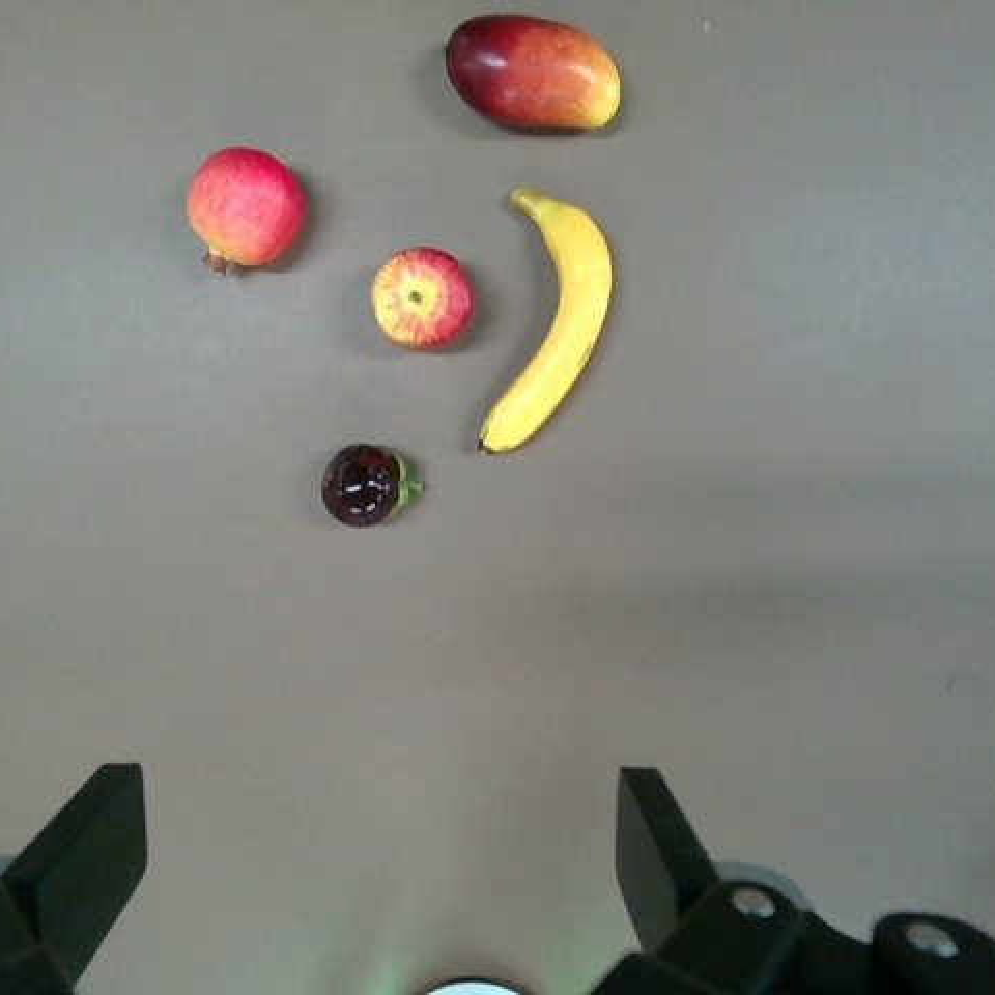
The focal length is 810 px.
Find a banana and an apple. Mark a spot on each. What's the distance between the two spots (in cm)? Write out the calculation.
Banana: at (575, 239), depth ≈ 56.2 cm
Apple: at (421, 301), depth ≈ 54.5 cm
Gap in the image plane ≈ 11.8 cm
Depth gap = 56.2 - 54.5 = 1.7 cm
Straight-line distance = √(gap in the image plane² + depth gap²) = √(11.8² + 1.7²) = 11.9 cm
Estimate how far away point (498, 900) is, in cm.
68.5
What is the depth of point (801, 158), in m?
0.574
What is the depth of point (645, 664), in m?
0.642
